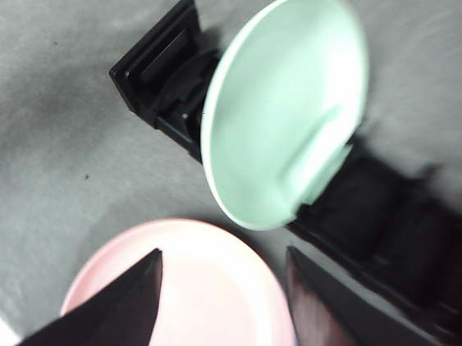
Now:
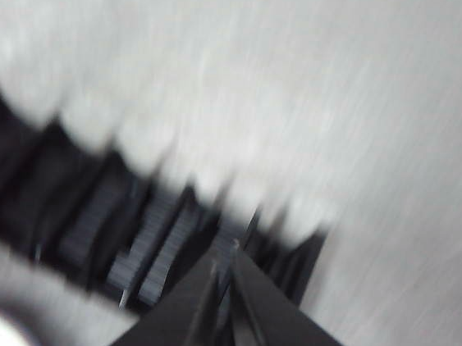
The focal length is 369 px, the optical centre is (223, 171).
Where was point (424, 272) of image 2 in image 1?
out of view
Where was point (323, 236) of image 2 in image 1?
out of view
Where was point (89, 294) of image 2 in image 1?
[303, 240]
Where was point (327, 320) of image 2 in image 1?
out of view
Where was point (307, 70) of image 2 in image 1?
out of view
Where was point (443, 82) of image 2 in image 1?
out of view
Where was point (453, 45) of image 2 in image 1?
out of view
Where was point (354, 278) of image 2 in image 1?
out of view
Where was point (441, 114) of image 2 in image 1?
out of view
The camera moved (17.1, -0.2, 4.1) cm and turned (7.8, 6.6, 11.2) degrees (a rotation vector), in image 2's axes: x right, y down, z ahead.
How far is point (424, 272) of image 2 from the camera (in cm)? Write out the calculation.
In image 1: out of view, so can't triangulate
Estimated depth ≈ 33.9 cm
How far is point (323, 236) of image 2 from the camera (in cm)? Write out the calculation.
In image 1: out of view, so can't triangulate
Estimated depth ≈ 27.5 cm
